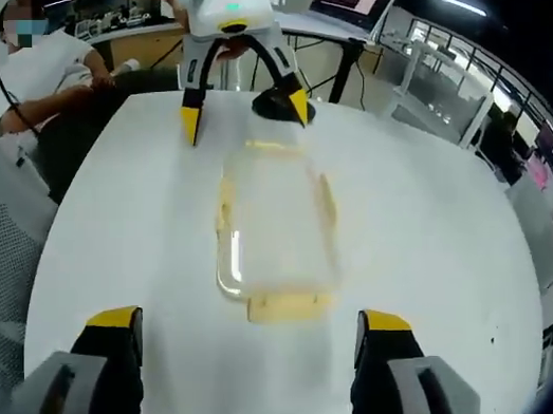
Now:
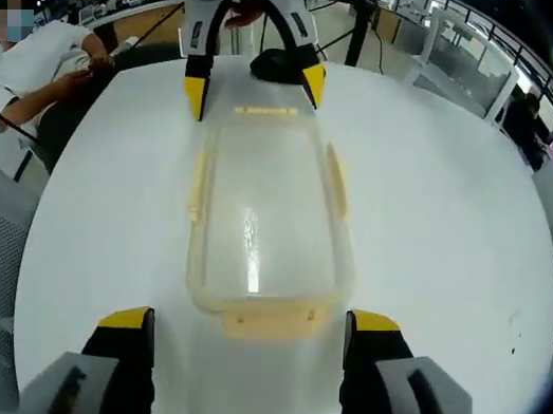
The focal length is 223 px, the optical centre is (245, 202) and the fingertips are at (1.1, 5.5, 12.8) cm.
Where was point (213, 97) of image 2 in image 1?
[205, 126]
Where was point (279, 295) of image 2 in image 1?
[294, 281]
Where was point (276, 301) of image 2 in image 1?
[290, 288]
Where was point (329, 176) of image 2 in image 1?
[320, 199]
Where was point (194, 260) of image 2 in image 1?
[222, 258]
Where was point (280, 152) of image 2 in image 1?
[280, 179]
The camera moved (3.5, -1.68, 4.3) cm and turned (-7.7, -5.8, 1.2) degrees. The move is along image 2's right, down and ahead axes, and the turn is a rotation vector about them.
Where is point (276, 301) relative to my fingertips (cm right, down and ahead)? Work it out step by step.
In image 1: (290, 288)
Lens distortion: small
With the camera's turn undone = (290, 288) rotated by (7.7, 5.8, -1.2) degrees = (313, 256)
Disparity in y = 256 - 301 = -45 px
Pixels from centre = 256 - 202 = 54 px
Depth = (focal length · move down - pixels from centre · move ahead) / disparity = (223 · (-1.68) - 54 · 4.3) / (-45) = (-374.64 - 232.2) / (-45) = -606.84 / (-45) = 13.5 cm
Right of the camera ≈ 2.0 cm
Down from the camera ≈ 6.5 cm
Offset = (right, down, depth) - fingertips = (2.0, 6.5, 13.5) - (1.1, 5.5, 12.8) = (0.9, 1.0, 0.7) cm
Between the fingers? maybe
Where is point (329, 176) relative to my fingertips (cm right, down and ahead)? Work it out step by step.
In image 1: (320, 199)
Lens distortion: small
With the camera's turn undone = (320, 199) rotated by (7.7, 5.8, -1.2) degrees = (347, 166)
Disparity in x = 347 - 329 = 18 px
Pixels from centre = 347 - 245 = 102 px
Depth = (focal length · move right - pixels from centre · move ahead) / disparity = (223 · 3.5 - 102 · 4.3) / 18 = (780.5 - 438.6) / 18 = 341.9 / 18 = 19.0 cm
Right of the camera ≈ 7.5 cm
Down from the camera ≈ -2.3 cm
Offset = (right, down, depth) - fingertips = (7.5, -2.3, 19.0) - (1.1, 5.5, 12.8) = (6.4, -7.8, 6.2) cm
Between the fingers? no
